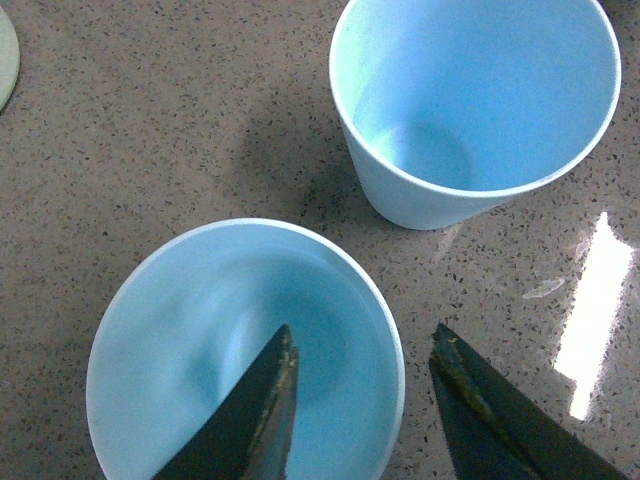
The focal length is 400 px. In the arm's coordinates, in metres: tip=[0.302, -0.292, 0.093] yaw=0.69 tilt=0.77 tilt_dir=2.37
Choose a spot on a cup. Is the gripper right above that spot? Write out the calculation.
Cup: pixel (472, 102)
Going straight down, the gripper lands at: (354, 334)
Gap right in the image ≈ 0.049 m
Gap up in the image ≈ 0.096 m
Image right, in the arm's axes = (cos(yaw), sin(yaw)) = (cos(0.69), sin(0.69)) = (0.771, 0.637)
Image up, in the arm's axes = (-sin(yaw), cos(yaw)) = (-0.637, 0.771)
Move = gap right * image right + gap up * image up = 0.049 * (0.771, 0.637) + 0.096 * (-0.637, 0.771) = (-0.023, 0.105) m
Target = tip + move = (0.302, -0.292) + (-0.023, 0.105) = (0.279, -0.187) m
Length of the move = sqrt((-0.023)^2 + 0.105^2) = 0.107 m
Lined up (within 0.02 m)? 0.107 >= 0.02, so no
